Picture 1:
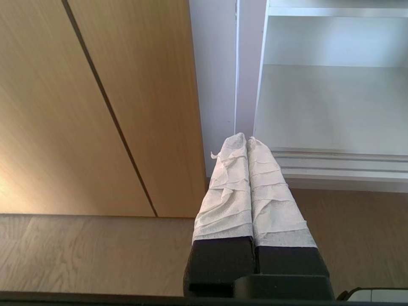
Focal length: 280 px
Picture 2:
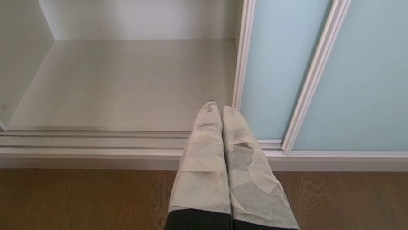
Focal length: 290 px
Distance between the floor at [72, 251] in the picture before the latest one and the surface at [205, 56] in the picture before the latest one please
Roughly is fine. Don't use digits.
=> Sixty-five centimetres.
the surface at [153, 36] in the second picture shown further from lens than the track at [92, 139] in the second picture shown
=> Yep.
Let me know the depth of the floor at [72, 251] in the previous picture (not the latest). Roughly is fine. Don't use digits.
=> Eighty centimetres.
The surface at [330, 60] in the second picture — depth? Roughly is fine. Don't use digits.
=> Fifty-nine centimetres.
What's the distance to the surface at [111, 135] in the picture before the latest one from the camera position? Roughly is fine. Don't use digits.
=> Fifty-seven centimetres.
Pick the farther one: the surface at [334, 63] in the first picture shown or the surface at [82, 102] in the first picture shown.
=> The surface at [334, 63] in the first picture shown.
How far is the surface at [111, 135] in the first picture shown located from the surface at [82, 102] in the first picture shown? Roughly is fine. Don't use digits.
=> Nine centimetres.
